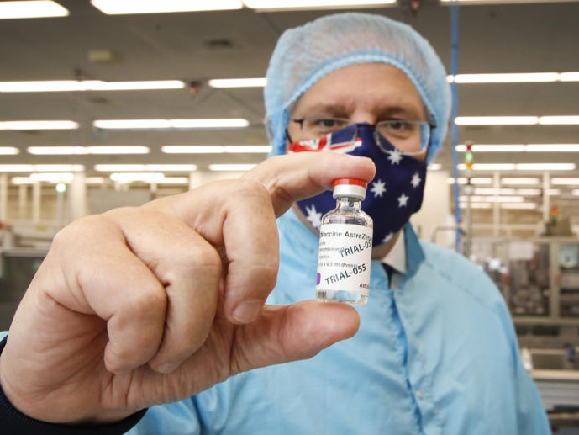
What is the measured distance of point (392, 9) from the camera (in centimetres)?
458

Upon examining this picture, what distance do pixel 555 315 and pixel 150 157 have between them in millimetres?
8318

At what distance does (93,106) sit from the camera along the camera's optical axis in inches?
309

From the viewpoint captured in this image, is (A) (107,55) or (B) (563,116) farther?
(B) (563,116)

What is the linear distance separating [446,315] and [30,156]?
1189cm

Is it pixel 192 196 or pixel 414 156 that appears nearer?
pixel 192 196

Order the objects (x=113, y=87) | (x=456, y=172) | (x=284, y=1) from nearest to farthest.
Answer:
1. (x=456, y=172)
2. (x=284, y=1)
3. (x=113, y=87)

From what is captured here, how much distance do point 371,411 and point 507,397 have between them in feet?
1.22

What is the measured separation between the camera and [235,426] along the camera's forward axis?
3.12ft

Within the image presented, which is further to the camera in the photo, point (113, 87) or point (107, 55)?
point (113, 87)

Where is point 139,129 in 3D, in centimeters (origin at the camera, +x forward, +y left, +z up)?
(895, 260, 151)

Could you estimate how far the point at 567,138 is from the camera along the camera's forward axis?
346 inches

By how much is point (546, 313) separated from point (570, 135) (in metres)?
3.81

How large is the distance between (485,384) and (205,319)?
847mm

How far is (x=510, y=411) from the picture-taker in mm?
1158

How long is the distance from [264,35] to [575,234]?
4707mm

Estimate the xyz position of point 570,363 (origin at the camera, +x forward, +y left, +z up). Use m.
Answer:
(3.50, -1.96, -1.02)

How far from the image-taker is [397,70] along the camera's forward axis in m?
1.27

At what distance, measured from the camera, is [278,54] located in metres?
1.42

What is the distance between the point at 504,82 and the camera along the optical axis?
6.38 metres

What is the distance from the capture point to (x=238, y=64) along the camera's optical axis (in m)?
6.11

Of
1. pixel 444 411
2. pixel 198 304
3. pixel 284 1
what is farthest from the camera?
pixel 284 1

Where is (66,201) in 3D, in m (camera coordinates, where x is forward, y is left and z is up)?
(11.50, 4.91, 0.35)
